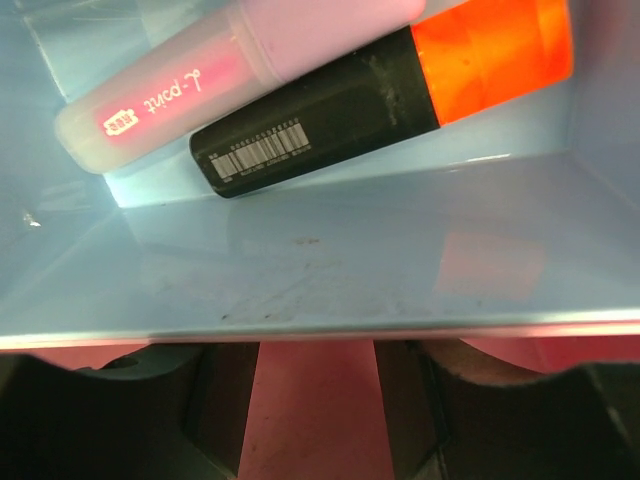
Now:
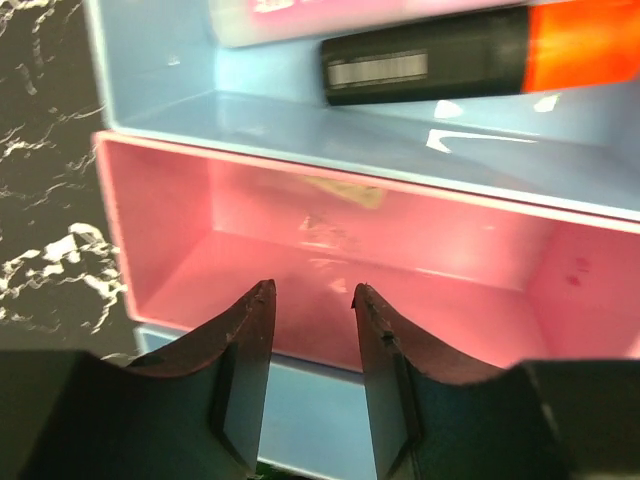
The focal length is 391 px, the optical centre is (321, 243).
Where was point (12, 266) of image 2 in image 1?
out of view
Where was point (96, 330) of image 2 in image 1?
hidden
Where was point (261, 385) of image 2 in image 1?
on the gripper
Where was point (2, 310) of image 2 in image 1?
out of view
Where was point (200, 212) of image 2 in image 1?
hidden
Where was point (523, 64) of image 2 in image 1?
moved
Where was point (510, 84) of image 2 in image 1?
moved
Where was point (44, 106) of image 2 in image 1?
out of view
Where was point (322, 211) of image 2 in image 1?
hidden
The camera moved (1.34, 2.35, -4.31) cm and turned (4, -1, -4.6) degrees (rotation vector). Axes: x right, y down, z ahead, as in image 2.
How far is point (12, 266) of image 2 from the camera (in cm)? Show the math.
Match in image 1: out of view, so can't triangulate
Estimated depth ≈ 25.9 cm
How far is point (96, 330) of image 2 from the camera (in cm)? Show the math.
Match in image 1: hidden, so can't triangulate
Estimated depth ≈ 27.4 cm
